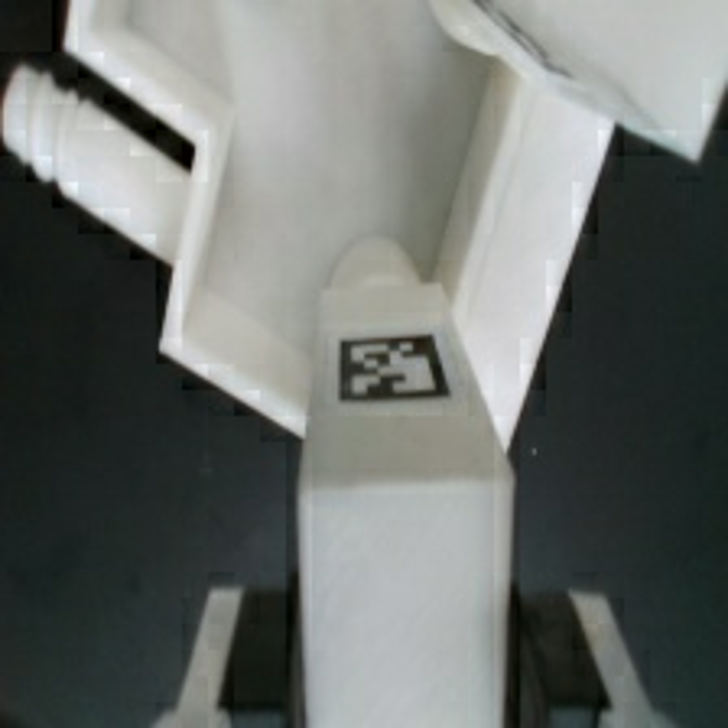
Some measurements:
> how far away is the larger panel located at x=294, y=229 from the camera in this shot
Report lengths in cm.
14.8 centimeters
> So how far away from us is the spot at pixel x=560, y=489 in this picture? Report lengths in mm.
176 millimeters
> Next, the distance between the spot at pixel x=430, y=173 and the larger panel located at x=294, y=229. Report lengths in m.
0.040 meters
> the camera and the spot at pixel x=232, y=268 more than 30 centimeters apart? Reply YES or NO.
NO
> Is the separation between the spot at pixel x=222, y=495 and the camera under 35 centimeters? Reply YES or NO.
YES
